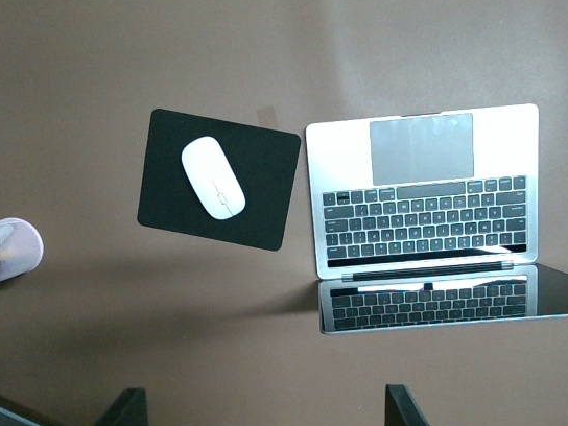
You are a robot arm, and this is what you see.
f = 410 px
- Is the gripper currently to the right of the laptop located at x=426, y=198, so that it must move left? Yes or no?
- No.
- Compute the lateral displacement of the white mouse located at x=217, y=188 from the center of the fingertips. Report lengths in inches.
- Left by 3.5 inches.
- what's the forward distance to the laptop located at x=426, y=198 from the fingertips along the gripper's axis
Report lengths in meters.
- 0.384 meters.
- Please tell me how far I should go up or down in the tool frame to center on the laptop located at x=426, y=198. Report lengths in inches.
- Up by 3.4 inches.
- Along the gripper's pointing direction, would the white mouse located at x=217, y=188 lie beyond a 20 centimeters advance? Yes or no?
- Yes.
